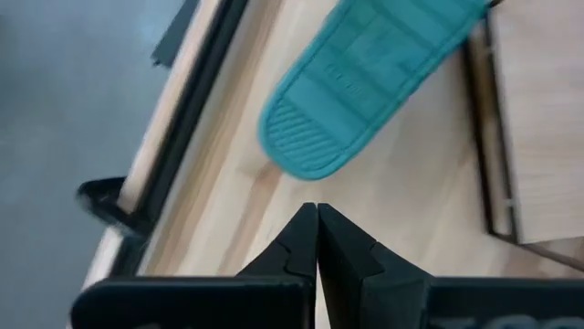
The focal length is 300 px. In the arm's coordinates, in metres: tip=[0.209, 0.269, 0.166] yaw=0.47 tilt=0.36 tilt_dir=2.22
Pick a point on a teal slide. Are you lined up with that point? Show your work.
Teal slide: pixel (384, 41)
Going straight down, the gripper lands at: (318, 188)
Error right in the picture: about 0.051 m
Error up in the picture: about 0.116 m
Picture right, in the arm's axes = (cos(yaw), sin(yaw)) = (cos(0.47), sin(0.47)) = (0.892, 0.453)
Picture up, in the arm's axes = (-sin(yaw), cos(yaw)) = (-0.453, 0.892)
Move = error right * picture right + error up * picture up = 0.051 * (0.892, 0.453) + 0.116 * (-0.453, 0.892) = (-0.007, 0.127) m
Target = tip + move = (0.209, 0.269) + (-0.007, 0.127) = (0.202, 0.396) m
Length of the move = sqrt((-0.007)^2 + 0.127^2) = 0.127 m
Lined up (within 0.02 m)? 0.127 >= 0.02, so no
